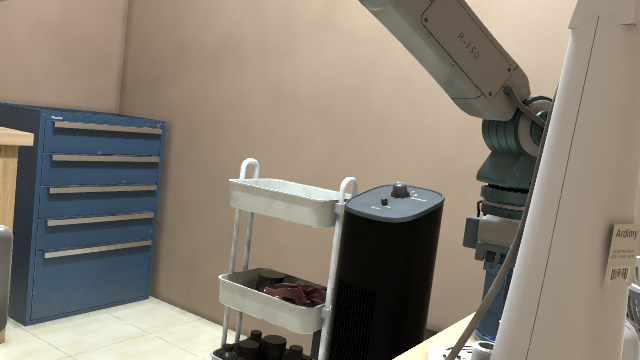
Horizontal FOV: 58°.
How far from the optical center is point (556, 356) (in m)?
0.335

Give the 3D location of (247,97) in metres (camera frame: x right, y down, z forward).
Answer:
(-0.347, -0.395, 2.756)

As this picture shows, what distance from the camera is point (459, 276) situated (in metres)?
2.160

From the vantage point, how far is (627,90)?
326 millimetres

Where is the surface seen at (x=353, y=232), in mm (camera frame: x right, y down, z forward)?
(62, 97, 1069)

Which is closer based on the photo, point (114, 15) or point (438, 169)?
point (438, 169)

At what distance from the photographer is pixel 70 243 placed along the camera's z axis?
269.2cm

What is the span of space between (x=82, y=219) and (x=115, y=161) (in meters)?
0.324

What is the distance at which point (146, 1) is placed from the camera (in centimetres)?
317.2

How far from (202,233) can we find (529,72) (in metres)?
1.752

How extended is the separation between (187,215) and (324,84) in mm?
1059

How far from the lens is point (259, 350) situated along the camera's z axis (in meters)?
1.993

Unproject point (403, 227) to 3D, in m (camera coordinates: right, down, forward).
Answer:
(0.147, 0.084, 1.015)

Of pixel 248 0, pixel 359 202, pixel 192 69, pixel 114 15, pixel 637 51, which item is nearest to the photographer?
pixel 637 51

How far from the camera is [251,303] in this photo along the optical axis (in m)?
1.789

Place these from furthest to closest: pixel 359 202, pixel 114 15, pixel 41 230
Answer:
pixel 114 15 → pixel 41 230 → pixel 359 202

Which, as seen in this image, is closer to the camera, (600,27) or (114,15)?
(600,27)

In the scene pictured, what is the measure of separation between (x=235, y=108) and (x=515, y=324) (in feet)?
8.326

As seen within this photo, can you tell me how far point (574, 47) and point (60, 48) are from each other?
3.088 m

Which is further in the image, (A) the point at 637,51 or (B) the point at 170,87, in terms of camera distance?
(B) the point at 170,87

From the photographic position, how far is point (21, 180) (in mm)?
2576

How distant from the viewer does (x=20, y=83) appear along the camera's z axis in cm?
284.4

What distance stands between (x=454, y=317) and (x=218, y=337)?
3.791ft
